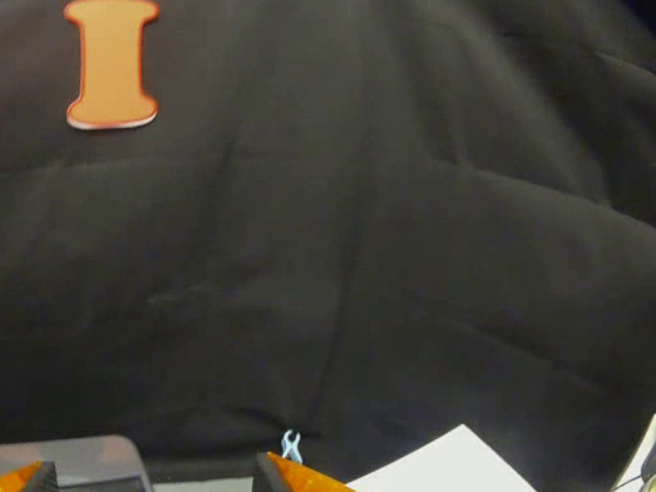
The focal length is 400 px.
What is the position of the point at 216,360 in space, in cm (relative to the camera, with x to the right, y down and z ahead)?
(-28.8, 35.2, 101.0)

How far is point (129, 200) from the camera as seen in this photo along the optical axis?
28.91 inches

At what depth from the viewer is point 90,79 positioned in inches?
23.88

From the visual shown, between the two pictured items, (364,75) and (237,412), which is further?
(237,412)

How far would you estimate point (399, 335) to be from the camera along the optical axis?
106.7 cm

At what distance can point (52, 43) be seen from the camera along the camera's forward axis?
1.751 feet

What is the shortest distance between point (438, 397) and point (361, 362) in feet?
0.865

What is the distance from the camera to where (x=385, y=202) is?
1.014 metres

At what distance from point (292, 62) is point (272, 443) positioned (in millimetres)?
1346

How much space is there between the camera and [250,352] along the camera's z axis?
1.053m

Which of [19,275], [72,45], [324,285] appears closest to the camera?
[72,45]

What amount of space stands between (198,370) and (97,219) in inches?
21.72

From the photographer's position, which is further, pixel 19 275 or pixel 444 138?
pixel 444 138

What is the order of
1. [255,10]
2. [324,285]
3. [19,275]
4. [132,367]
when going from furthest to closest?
[324,285]
[132,367]
[255,10]
[19,275]

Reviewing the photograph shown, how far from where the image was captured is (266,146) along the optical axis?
34.25 inches

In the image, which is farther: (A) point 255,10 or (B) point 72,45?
(A) point 255,10

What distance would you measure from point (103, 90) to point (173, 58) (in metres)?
0.162

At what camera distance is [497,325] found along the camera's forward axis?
37.04 inches

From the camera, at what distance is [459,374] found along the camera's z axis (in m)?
1.010

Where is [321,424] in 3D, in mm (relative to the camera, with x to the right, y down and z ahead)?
(21, 664, 1236)

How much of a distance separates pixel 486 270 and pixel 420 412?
501 mm

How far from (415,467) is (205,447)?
33.36 inches

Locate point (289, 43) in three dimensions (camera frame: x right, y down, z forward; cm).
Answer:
(-3.2, -52.9, 82.0)
